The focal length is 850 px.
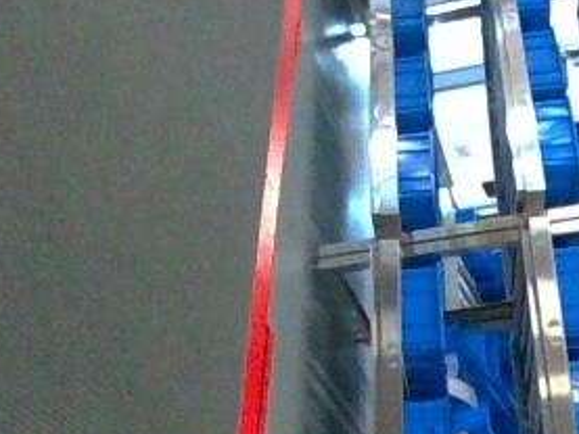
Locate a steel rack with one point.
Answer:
(538, 259)

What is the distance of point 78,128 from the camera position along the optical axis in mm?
347

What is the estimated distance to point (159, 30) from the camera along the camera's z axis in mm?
440

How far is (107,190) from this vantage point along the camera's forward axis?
357mm

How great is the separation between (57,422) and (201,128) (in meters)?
0.211

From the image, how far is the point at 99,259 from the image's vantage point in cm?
34.0

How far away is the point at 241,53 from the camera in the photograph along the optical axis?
549 millimetres

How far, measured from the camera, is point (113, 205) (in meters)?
0.360

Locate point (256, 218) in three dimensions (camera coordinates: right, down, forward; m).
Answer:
(-0.019, 0.001, 0.512)

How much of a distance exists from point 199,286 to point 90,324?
0.101 metres

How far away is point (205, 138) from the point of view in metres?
0.468

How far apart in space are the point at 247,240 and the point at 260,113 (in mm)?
105

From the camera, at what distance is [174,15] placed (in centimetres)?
46.2

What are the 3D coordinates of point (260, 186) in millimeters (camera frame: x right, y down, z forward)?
(-17, -18, 533)
